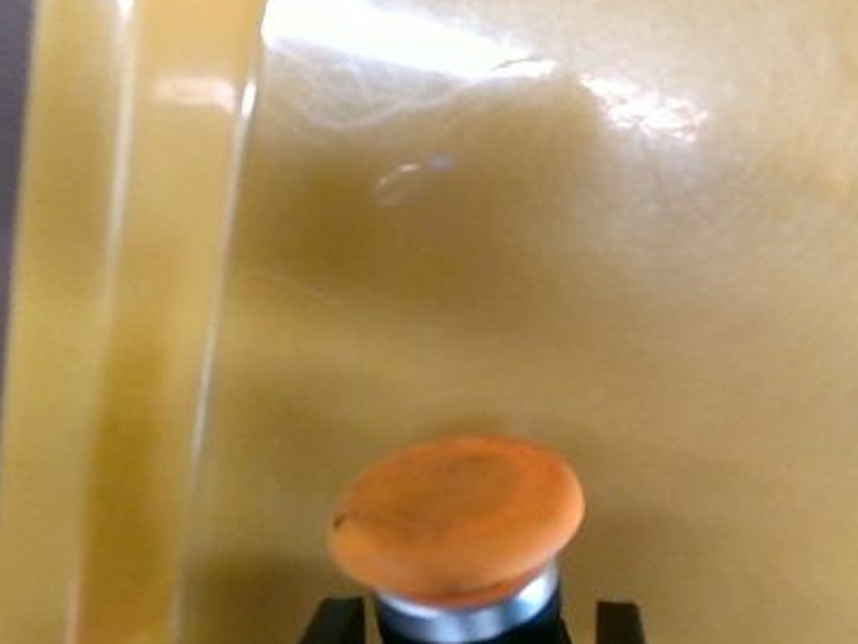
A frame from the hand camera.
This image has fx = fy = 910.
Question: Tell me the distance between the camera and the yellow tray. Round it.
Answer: 17 cm

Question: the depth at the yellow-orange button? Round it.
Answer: 13 cm

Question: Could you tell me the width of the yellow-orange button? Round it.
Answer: 4 cm

